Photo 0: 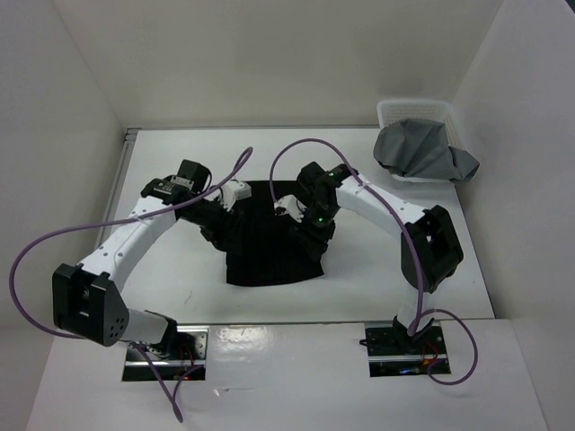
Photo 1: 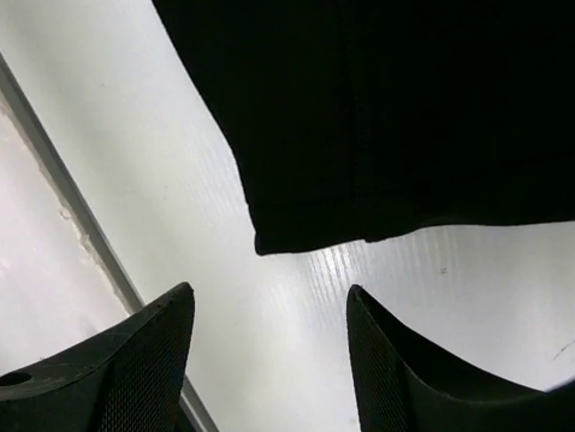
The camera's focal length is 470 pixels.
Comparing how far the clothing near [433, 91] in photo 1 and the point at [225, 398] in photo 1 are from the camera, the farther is the point at [225, 398] in photo 1.
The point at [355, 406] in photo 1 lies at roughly 30 cm from the camera.
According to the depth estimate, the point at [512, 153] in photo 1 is 18 cm from the camera.
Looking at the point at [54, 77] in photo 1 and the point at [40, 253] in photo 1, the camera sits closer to the point at [54, 77] in photo 1.
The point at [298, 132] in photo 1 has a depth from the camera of 20 cm.
